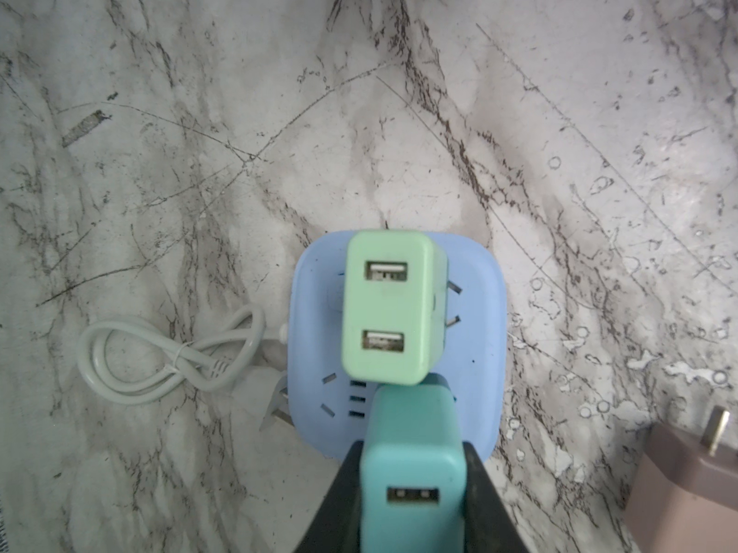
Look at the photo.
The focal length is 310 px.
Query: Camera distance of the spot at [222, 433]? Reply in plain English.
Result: Depth: 201 millimetres.
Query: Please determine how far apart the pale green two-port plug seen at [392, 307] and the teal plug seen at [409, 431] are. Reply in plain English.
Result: About 30 millimetres apart.
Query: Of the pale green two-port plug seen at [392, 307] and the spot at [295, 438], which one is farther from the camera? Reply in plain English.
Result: Farther: the spot at [295, 438]
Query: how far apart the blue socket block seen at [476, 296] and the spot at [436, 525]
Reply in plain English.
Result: Best guess: 74 millimetres.
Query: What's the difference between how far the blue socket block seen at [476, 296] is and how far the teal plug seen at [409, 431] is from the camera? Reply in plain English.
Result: Roughly 43 millimetres farther from the camera.
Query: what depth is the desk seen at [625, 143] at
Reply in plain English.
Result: 125 millimetres.
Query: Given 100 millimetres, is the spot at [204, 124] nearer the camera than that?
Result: no
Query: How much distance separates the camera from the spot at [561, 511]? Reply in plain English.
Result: I'd estimate 133 millimetres.
